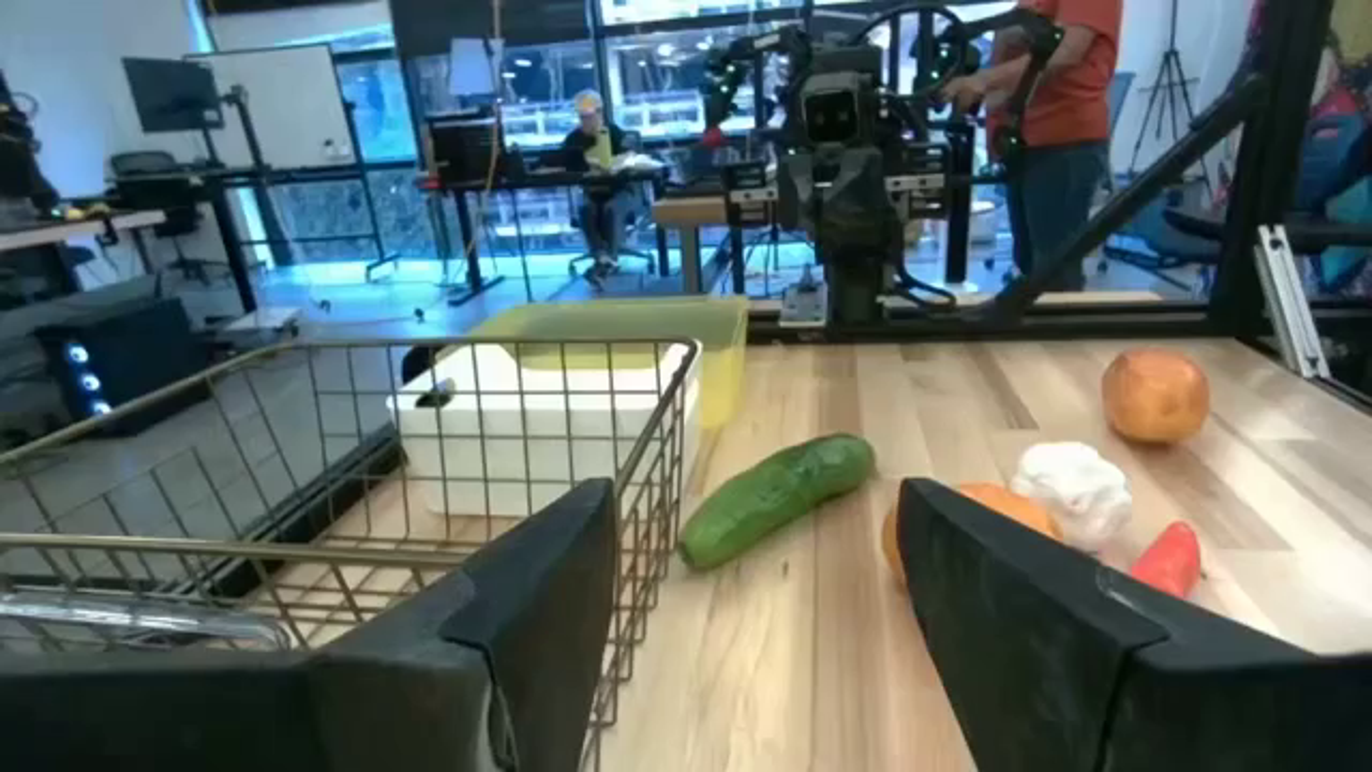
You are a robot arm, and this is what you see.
Trimming a strip off just one side edge, which side, left or right, would you crop to cut out the green cucumber but keep the carrot? Return JSON.
=> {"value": "left"}
Going by the picture, should the carrot be shifted left or right to make it more off-centre? Return JSON.
=> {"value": "right"}
Suppose the garlic is centered in the frame; which way should the camera turn to center the green cucumber instead, left or right? Return JSON.
=> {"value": "left"}
In a right-to-left scan of the image, is the garlic met before or after the midpoint? Return JSON.
=> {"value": "before"}
